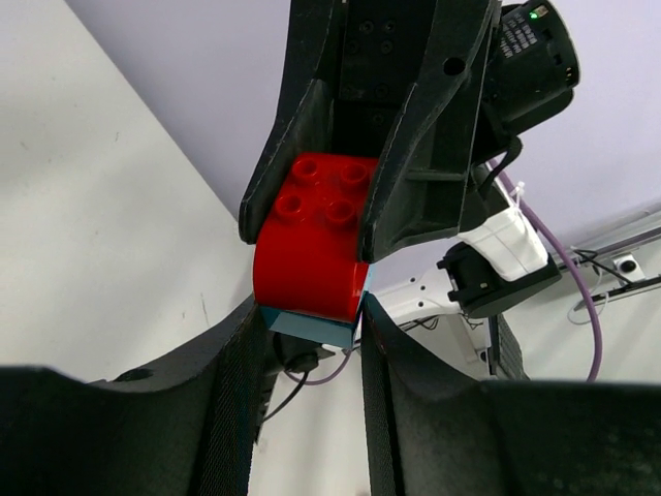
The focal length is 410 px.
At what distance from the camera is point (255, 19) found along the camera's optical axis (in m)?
0.635

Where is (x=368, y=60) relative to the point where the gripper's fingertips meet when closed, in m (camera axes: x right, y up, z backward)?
(0.023, 0.099, -0.023)

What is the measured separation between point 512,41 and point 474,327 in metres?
0.781

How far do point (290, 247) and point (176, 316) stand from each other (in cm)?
48.8

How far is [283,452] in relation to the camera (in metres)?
0.637

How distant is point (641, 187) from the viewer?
2.400 ft

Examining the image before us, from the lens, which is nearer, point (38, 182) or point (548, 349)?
point (38, 182)

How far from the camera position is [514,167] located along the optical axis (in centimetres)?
73.1

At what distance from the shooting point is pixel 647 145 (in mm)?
691

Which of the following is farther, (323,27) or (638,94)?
(638,94)

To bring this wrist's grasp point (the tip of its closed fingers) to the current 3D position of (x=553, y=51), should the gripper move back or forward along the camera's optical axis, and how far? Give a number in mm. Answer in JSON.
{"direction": "forward", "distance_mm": 69}

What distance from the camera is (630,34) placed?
0.606m

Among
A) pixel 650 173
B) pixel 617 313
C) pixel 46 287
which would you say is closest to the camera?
pixel 46 287

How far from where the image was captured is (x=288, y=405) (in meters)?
0.700

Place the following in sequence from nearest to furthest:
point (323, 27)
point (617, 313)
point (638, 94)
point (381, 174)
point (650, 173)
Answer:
point (381, 174) < point (323, 27) < point (638, 94) < point (650, 173) < point (617, 313)

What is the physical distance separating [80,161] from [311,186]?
20.11 inches

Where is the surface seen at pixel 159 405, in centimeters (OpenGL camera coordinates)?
(-2.2, -2.0, -5.3)

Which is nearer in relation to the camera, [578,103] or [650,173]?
[578,103]

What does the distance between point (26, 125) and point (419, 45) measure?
501 millimetres

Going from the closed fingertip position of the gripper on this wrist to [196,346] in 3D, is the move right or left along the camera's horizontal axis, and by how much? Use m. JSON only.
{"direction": "left", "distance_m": 0.025}

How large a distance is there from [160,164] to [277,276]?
616 millimetres

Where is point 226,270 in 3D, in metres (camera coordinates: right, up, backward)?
(-0.177, -0.034, -0.698)

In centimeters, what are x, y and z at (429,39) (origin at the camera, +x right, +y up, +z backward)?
(3.6, 7.6, -14.4)

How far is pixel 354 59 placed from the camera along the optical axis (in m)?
0.174

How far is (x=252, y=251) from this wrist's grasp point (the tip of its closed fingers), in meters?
0.667

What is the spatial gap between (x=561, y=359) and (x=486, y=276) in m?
0.745

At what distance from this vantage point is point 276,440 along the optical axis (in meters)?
0.633
